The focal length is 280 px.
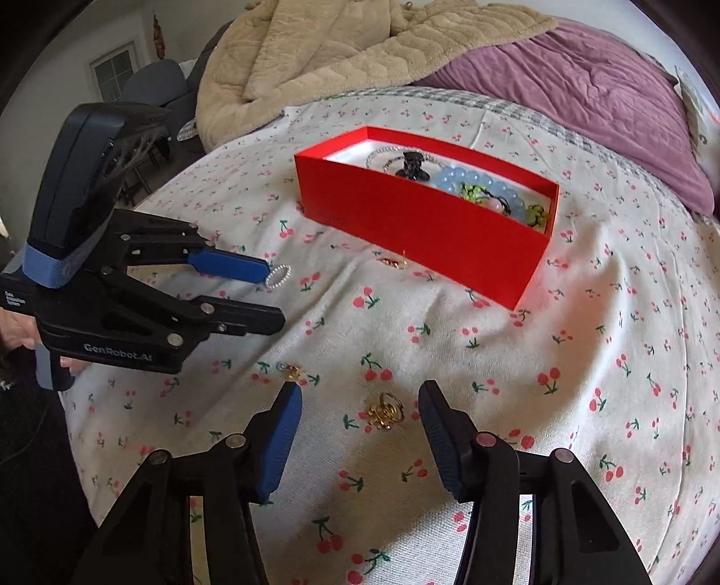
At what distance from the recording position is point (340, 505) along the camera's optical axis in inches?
3.89

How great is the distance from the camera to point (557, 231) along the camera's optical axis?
18.9 cm

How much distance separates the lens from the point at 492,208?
0.509ft

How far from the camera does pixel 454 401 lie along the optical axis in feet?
0.395

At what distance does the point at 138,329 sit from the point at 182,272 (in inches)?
4.84

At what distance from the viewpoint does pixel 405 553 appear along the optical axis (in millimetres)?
71

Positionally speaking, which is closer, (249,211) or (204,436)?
(204,436)

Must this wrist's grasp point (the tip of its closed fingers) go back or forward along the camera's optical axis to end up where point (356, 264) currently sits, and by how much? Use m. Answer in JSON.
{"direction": "forward", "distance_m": 0.046}

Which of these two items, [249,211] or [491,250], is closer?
[491,250]

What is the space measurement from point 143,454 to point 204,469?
0.307ft

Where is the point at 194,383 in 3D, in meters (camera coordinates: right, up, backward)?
(-0.095, -0.038, -0.135)

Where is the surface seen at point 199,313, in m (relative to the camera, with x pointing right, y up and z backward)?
(-0.076, 0.002, -0.114)

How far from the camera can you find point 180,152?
90.8 cm

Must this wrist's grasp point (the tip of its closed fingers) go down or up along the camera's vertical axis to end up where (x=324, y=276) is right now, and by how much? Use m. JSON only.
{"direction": "up", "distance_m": 0.063}

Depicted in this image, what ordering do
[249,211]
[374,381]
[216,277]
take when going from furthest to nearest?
[249,211] > [216,277] > [374,381]

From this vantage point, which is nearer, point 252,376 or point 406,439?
point 406,439

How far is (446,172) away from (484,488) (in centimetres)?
18.9

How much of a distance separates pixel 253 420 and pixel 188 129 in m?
1.241

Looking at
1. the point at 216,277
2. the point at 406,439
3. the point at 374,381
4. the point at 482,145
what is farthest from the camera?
the point at 482,145

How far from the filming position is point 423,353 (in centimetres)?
13.9

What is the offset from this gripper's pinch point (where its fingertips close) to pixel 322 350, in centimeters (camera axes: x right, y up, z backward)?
(-2.2, 1.8, -1.7)

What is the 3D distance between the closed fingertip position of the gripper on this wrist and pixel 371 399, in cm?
0.5

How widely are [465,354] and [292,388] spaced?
86 millimetres

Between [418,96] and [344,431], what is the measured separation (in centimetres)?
50.5

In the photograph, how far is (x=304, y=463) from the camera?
0.110 meters

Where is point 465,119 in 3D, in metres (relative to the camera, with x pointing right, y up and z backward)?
(0.148, 0.280, -0.300)

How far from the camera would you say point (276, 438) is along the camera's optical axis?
3.20 inches
